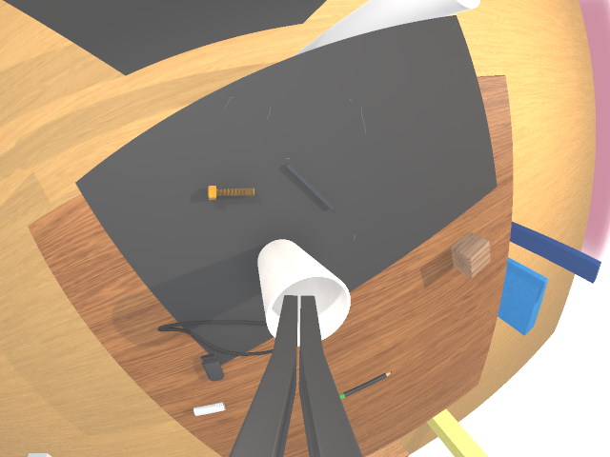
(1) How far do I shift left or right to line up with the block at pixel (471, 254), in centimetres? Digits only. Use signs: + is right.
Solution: 25.8
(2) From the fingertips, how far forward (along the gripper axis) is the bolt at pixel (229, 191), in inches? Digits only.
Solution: 7.2
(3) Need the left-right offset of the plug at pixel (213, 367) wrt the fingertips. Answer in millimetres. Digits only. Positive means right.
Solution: -121
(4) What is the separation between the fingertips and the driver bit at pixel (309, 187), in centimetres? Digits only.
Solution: 21.6
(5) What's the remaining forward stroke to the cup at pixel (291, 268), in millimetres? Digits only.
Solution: 117
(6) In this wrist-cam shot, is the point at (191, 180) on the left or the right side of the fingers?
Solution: left
